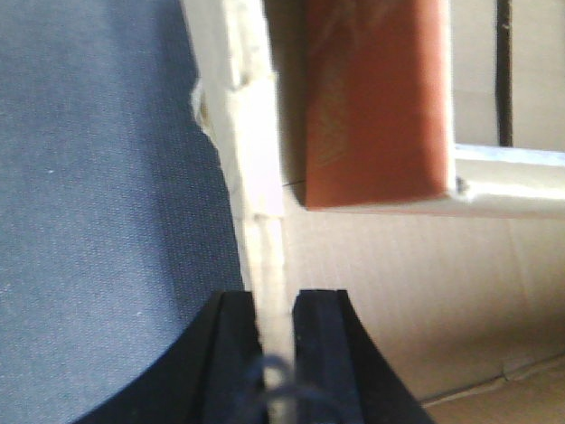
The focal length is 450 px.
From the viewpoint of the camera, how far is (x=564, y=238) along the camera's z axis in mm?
303

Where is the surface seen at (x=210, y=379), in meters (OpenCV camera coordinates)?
(-0.013, 0.029, 0.079)

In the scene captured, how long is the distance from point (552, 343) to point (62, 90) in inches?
13.70

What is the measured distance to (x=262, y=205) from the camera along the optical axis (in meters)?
0.08

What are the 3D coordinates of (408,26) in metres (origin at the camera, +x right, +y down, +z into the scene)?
(0.034, -0.051, 0.122)

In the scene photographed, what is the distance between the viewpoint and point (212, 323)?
9.4 centimetres

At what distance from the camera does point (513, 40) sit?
0.28 metres

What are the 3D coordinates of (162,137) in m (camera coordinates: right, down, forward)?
(-0.075, -0.046, 0.277)

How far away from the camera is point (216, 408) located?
0.243 feet

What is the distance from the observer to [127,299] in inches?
10.62

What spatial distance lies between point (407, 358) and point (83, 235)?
0.21 metres

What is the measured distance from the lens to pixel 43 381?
0.846ft

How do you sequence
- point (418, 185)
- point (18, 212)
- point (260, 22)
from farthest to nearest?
1. point (18, 212)
2. point (418, 185)
3. point (260, 22)

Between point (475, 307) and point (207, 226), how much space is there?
176 mm

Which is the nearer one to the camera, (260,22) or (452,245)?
(260,22)

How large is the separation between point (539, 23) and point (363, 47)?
0.655ft

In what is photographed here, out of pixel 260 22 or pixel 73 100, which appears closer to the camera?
pixel 260 22

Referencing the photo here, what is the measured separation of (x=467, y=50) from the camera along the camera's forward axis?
0.28m

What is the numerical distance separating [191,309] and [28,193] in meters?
0.12

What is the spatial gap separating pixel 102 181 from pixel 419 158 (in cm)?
20.6

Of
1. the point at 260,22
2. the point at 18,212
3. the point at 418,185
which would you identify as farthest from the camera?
the point at 18,212

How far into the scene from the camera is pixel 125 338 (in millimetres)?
269

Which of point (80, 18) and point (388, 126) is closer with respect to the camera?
point (388, 126)
